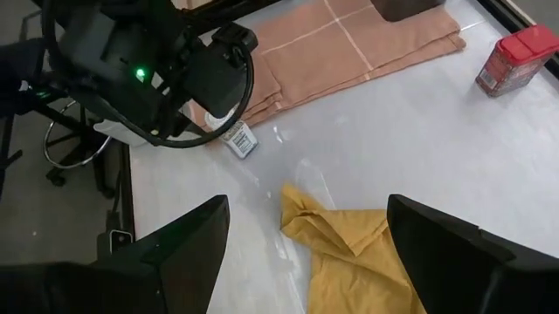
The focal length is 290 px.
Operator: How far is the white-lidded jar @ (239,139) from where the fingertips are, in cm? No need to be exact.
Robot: Approximately 37 centimetres.
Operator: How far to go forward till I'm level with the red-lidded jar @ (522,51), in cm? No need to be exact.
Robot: Approximately 30 centimetres.
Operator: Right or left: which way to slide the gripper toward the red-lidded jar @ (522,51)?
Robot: Right.
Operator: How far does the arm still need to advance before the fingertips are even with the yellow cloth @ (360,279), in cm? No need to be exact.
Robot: Approximately 20 centimetres.
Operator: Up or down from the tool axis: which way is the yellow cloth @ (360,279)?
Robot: Down.
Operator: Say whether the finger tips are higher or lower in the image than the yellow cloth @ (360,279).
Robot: Higher.
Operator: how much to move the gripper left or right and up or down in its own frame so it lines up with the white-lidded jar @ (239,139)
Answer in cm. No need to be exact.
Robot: Left: 9 centimetres / down: 8 centimetres.
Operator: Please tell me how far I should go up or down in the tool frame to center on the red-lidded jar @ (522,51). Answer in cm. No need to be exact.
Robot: Up: 6 centimetres.
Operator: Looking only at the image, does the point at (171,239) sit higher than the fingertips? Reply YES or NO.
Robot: NO.
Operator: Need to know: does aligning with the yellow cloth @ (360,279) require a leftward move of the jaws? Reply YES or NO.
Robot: NO.
